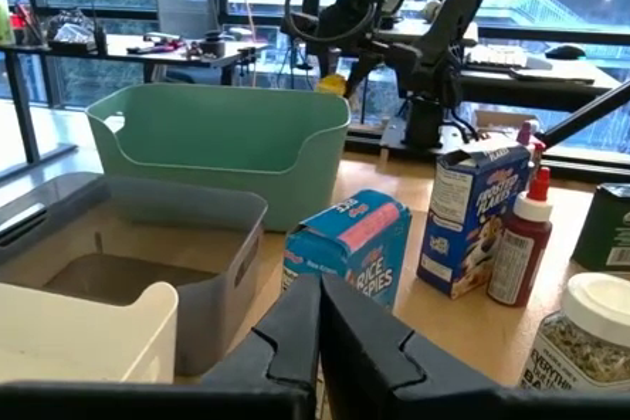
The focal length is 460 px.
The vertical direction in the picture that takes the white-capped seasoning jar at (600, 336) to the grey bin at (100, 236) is up.
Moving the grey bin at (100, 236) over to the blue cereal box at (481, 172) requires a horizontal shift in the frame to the right.
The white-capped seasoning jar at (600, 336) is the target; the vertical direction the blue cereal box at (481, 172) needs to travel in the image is down.
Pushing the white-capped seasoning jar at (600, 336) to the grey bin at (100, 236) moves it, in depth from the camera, farther
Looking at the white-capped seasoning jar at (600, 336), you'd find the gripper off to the left in this shot.
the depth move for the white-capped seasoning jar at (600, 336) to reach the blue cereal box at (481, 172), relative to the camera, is farther
